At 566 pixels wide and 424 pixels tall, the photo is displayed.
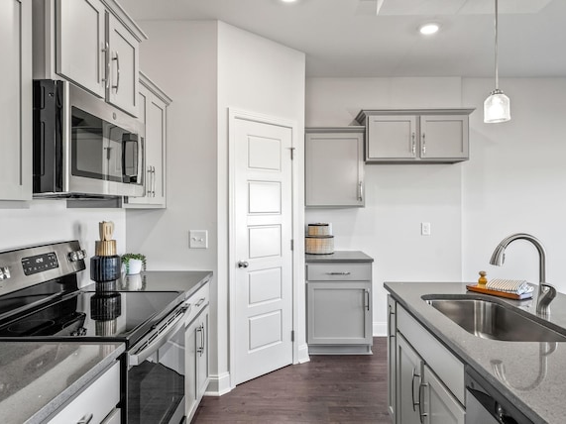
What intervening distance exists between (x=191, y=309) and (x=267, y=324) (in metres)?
0.98

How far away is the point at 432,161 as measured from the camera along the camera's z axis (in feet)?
13.1

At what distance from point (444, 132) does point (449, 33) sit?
3.15 ft

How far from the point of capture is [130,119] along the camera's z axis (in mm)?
1973

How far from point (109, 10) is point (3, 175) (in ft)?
3.28

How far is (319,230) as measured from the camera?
3.86m

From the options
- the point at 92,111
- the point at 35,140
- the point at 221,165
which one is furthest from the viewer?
the point at 221,165

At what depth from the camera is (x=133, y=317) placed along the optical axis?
1.63m

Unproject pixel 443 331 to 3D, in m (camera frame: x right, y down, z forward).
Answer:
(0.57, 0.42, 1.44)

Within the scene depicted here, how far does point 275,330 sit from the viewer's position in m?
3.22

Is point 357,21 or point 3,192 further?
point 357,21

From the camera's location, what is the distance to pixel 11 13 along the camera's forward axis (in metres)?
1.23

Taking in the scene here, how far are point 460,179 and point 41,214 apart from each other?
3.76 m

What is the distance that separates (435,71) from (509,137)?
3.51 feet

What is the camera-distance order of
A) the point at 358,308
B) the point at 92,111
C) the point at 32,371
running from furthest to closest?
the point at 358,308 > the point at 92,111 > the point at 32,371

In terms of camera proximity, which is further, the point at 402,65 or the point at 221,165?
the point at 402,65

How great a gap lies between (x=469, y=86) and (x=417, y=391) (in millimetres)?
3549

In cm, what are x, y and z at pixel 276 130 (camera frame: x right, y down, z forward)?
(-6, -65, 325)

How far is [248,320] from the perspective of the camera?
3035 millimetres

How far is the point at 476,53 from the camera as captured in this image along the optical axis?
11.8 feet

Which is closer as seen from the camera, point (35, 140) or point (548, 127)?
point (35, 140)

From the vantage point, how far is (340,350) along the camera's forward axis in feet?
11.9

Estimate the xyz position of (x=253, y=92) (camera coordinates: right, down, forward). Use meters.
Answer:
(-0.23, -0.91, 3.09)
